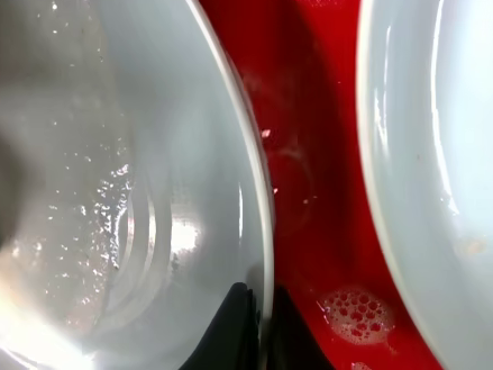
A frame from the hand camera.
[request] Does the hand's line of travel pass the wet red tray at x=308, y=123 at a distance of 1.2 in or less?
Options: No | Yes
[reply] No
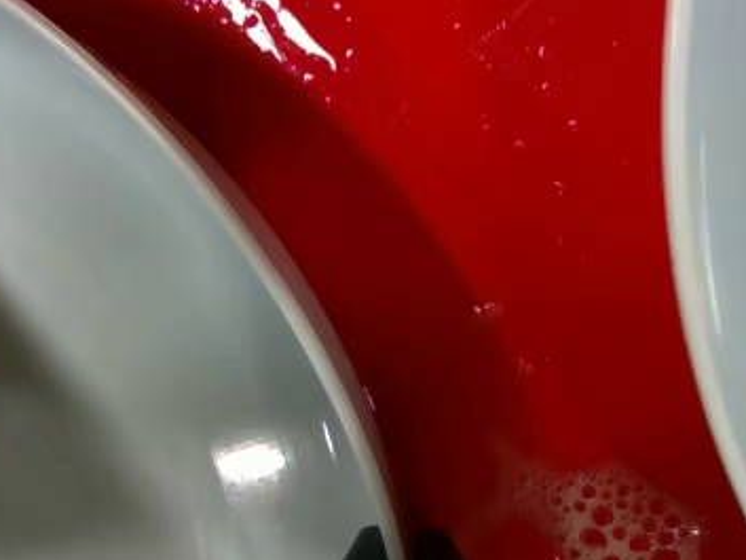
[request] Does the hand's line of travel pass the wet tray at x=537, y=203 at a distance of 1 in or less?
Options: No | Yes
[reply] No
